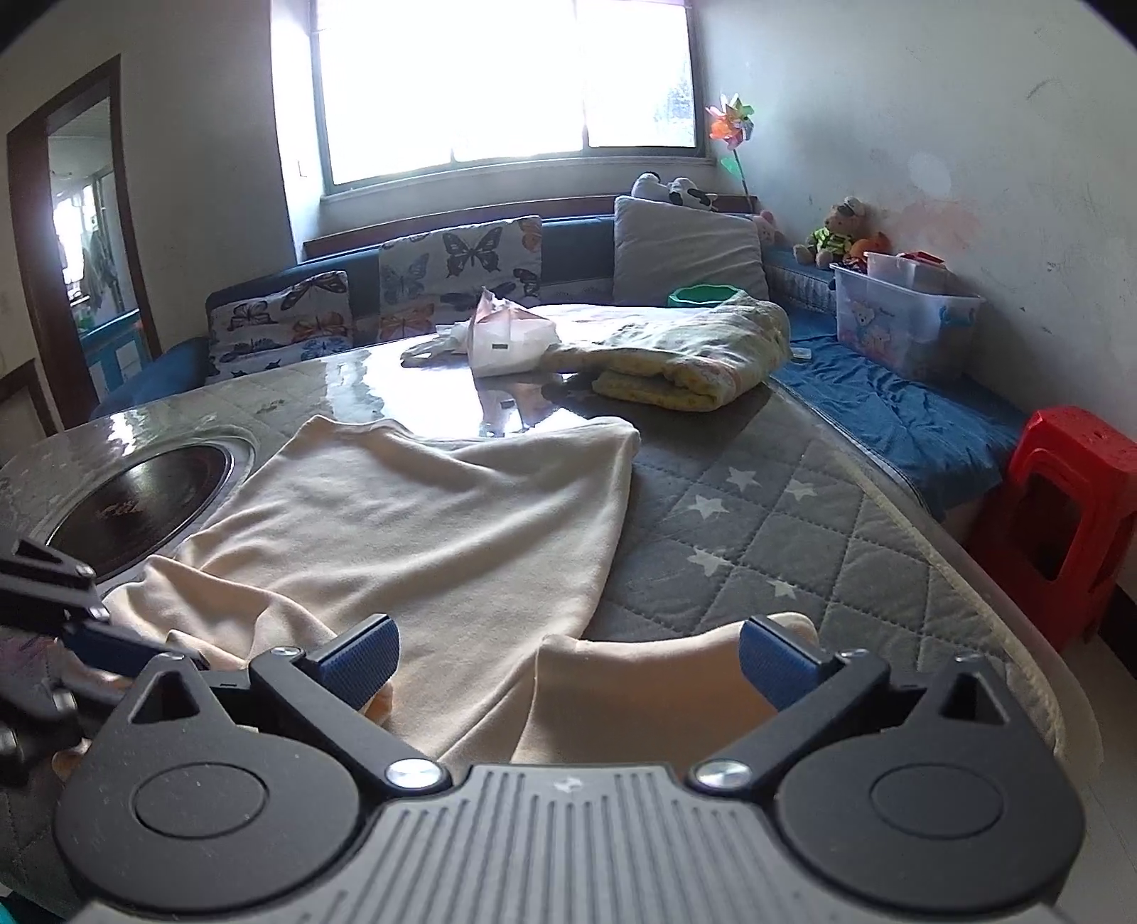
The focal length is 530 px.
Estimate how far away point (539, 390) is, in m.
0.469
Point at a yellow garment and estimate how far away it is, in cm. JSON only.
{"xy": [701, 360], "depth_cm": 38.6}
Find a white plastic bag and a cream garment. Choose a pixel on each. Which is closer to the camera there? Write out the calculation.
White plastic bag: pixel (507, 338), depth ≈ 48.4 cm
Cream garment: pixel (487, 544), depth ≈ 27.1 cm
Compare the depths: 27.1 < 48.4
Closer to the camera: cream garment
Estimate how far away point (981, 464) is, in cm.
84.0
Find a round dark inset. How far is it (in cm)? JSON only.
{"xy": [124, 521], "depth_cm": 34.9}
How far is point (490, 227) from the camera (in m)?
1.743
